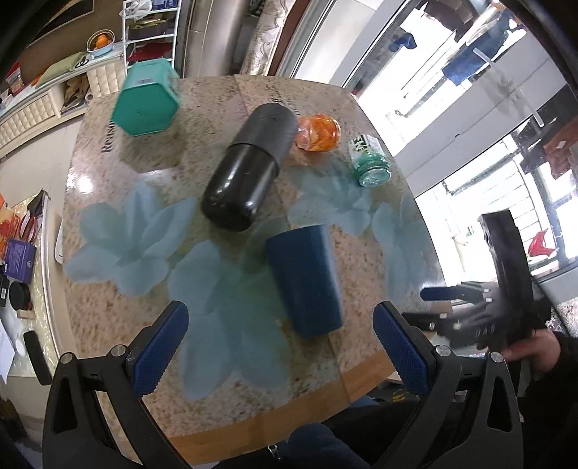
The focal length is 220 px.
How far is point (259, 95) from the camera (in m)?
0.382
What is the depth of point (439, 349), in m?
0.065
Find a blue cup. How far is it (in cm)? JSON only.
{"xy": [303, 278], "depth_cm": 22.8}
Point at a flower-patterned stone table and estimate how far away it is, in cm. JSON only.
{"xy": [119, 307], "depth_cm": 19.9}
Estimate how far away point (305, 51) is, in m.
1.078
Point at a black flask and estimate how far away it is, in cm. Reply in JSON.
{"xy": [247, 166], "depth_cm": 23.4}
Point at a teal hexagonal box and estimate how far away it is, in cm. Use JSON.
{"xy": [146, 105], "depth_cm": 22.5}
